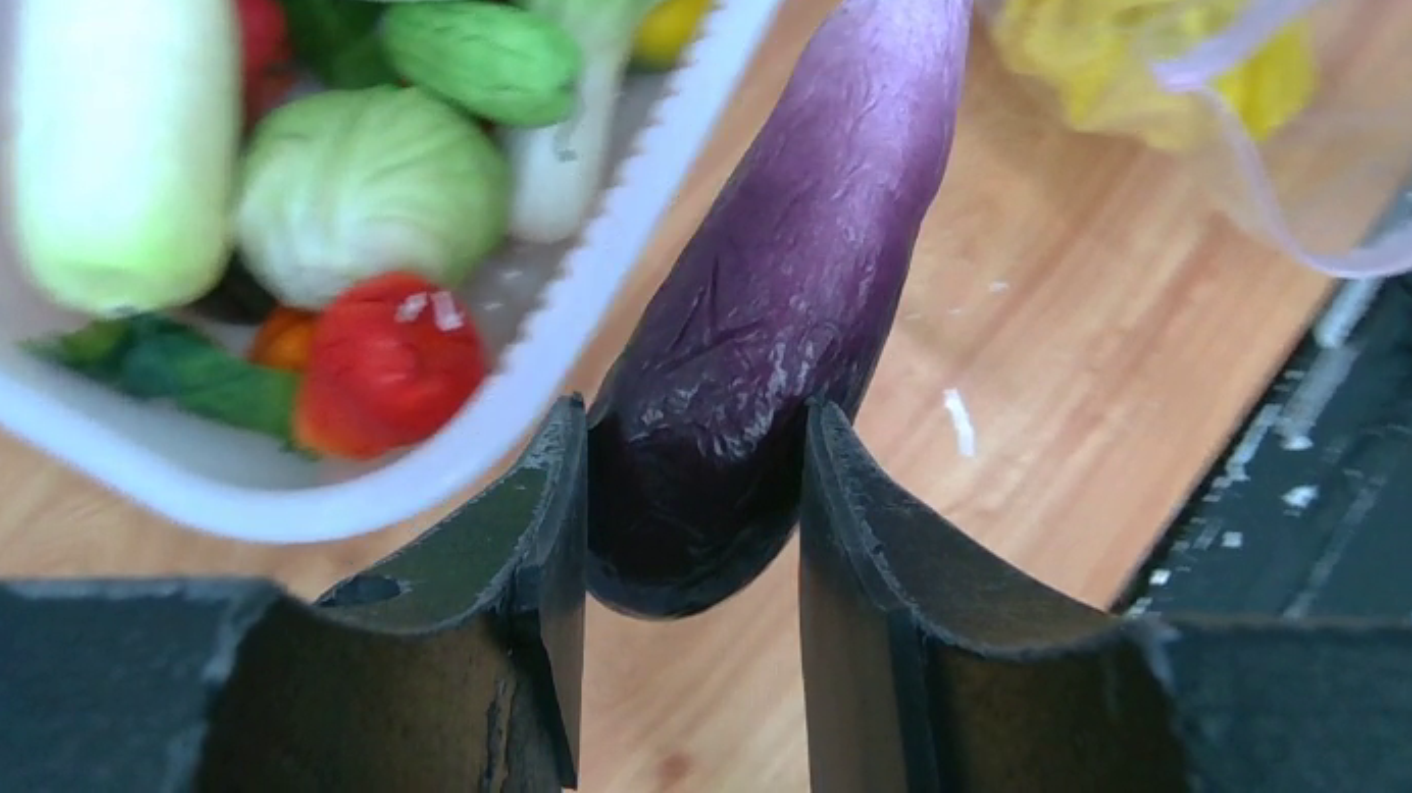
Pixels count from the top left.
Between the white radish located at <127, 23> and the bumpy green gourd located at <482, 54>, the distance is 11.5 cm.
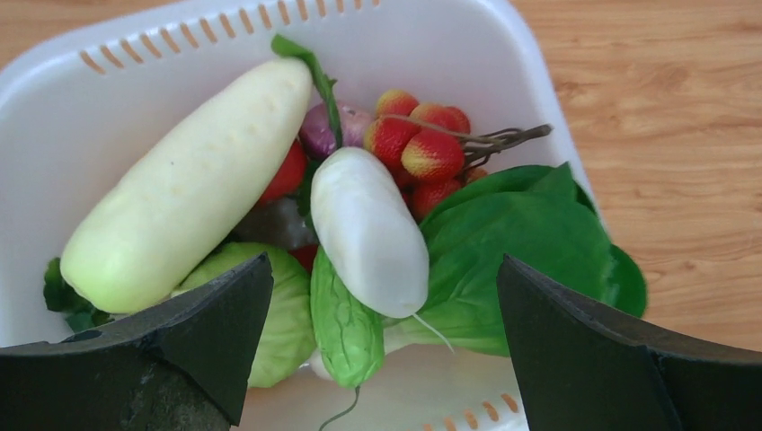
Between the green cabbage located at <287, 341> and the white radish located at <189, 190>, the distance is 10.8 cm.
